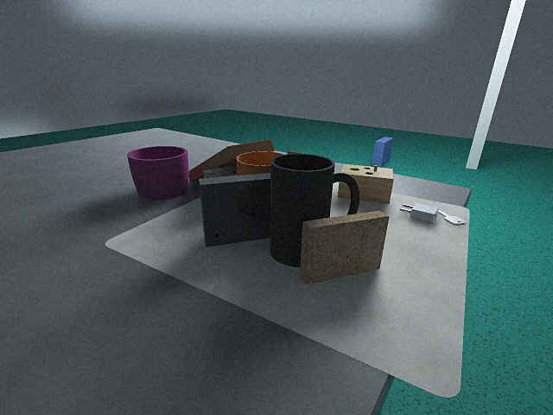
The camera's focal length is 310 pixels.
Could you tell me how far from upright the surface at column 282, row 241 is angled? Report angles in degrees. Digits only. 0
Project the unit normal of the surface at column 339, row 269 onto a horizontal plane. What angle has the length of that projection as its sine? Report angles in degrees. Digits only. 90
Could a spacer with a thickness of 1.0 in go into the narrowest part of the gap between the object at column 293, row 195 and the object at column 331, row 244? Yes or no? No
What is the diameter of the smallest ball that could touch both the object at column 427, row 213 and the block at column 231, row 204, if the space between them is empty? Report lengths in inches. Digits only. 7.3
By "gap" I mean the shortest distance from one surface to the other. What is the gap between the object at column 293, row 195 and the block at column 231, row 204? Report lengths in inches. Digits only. 0.2
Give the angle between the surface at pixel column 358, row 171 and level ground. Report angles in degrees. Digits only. 3
